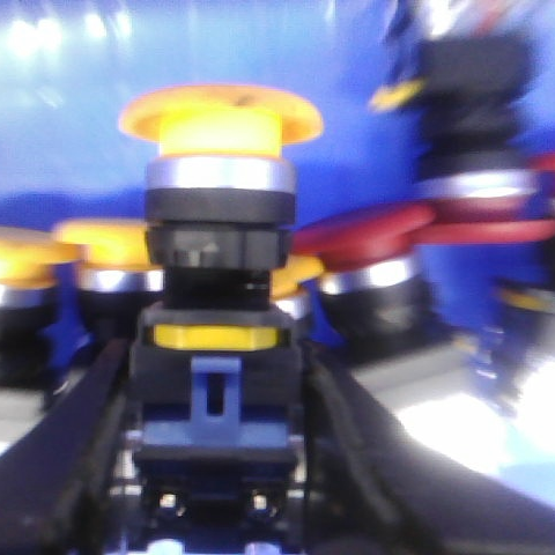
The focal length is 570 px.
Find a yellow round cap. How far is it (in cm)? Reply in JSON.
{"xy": [250, 120], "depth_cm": 9.9}
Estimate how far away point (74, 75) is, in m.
0.170
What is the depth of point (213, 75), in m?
0.172
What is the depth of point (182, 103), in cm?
9.7
